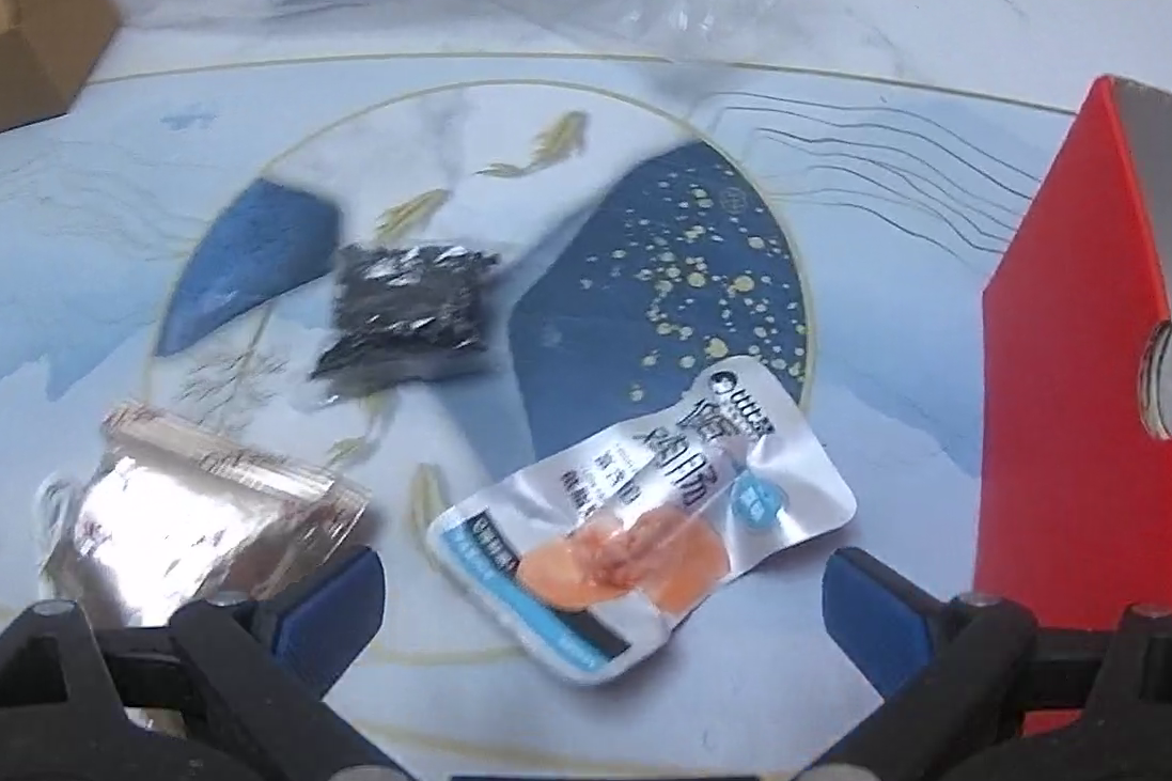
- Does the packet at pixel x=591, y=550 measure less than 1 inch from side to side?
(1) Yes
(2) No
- (2) No
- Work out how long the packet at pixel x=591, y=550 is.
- 4 inches
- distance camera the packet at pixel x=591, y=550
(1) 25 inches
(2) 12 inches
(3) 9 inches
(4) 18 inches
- (3) 9 inches
